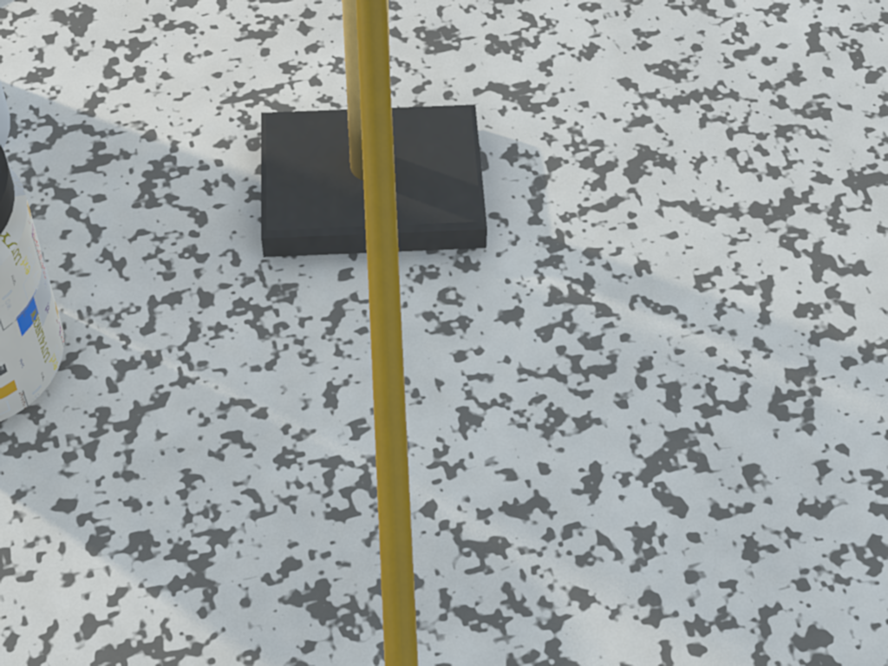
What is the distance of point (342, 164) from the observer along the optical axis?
667 mm

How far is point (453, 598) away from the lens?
0.578m

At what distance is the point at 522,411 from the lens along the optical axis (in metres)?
0.621

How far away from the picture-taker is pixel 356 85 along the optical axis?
0.622 m

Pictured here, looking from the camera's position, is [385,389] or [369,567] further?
[369,567]

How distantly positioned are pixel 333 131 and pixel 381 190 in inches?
12.74

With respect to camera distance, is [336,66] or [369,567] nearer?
[369,567]

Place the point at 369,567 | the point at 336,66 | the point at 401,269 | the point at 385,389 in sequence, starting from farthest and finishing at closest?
the point at 336,66 → the point at 401,269 → the point at 369,567 → the point at 385,389

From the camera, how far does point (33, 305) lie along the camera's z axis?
58.8 cm

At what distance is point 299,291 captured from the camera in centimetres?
65.1

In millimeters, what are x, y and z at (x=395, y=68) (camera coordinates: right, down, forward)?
(-20, -106, 717)

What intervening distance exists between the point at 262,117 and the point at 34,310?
0.136 m

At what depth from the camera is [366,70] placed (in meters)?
0.362

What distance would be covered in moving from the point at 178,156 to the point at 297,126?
0.161 ft

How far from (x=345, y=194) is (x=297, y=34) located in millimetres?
101

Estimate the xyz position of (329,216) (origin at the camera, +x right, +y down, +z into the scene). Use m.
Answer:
(-0.042, -0.042, 0.652)

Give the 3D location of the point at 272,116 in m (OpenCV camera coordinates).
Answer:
(-0.065, -0.082, 0.681)

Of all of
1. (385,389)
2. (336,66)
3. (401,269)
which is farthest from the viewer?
(336,66)

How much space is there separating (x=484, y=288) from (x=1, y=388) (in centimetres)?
17.4

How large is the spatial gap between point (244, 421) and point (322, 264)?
73 mm

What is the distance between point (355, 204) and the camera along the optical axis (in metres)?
0.656

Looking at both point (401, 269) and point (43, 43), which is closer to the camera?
point (401, 269)

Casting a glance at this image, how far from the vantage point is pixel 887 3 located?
0.741 metres
